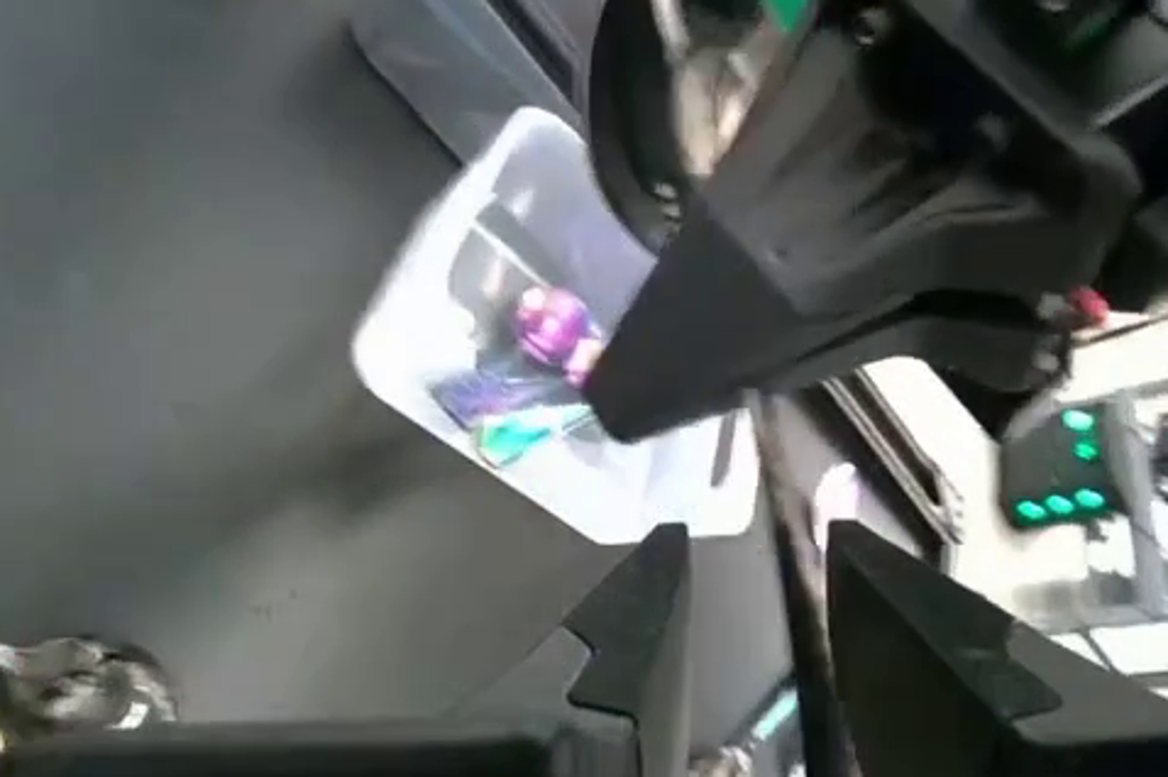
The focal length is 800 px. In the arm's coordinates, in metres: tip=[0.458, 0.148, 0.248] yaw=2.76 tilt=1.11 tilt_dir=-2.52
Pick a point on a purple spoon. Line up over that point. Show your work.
Purple spoon: at (548, 321)
Spot straight below the gripper: (151, 732)
Gap right in the image ≈ 0.118 m
Gap up in the image ≈ 0.214 m
Image right, in the arm's axes = (cos(yaw), sin(yaw)) = (cos(2.76), sin(2.76)) = (-0.928, 0.372)
Image up, in the arm's axes = (-sin(yaw), cos(yaw)) = (-0.372, -0.928)
Move = gap right × image right + gap up × image up = 0.118 × (-0.928, 0.372) + 0.214 × (-0.372, -0.928) = (-0.189, -0.155) m
New position = tip + move = (0.458, 0.148) + (-0.189, -0.155) = (0.269, -0.007) m
Length of the move = √((-0.189)² + (-0.155)²) = 0.244 m
Already lined up (within 0.02 m)? 0.244 ≥ 0.02, so no
